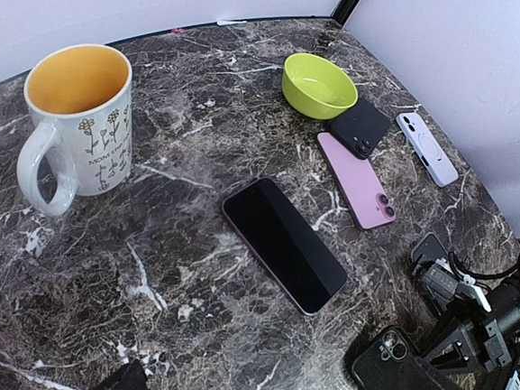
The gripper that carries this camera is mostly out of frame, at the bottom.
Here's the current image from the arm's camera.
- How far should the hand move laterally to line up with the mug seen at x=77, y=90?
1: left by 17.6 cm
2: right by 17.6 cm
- 1
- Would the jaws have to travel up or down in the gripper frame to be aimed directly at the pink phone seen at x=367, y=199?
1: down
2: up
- 1
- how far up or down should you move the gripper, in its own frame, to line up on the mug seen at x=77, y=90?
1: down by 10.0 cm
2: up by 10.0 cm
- 2
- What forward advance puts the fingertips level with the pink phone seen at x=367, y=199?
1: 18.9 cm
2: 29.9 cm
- 2
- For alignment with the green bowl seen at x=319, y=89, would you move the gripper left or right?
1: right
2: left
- 1
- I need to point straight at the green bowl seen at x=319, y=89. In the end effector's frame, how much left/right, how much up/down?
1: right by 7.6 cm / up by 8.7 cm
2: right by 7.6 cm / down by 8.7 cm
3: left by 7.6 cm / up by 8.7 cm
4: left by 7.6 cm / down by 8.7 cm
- 1
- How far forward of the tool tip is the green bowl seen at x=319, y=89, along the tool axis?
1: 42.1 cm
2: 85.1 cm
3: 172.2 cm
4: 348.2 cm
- 1
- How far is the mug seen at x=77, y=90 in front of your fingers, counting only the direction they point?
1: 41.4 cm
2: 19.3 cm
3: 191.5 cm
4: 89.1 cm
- 2
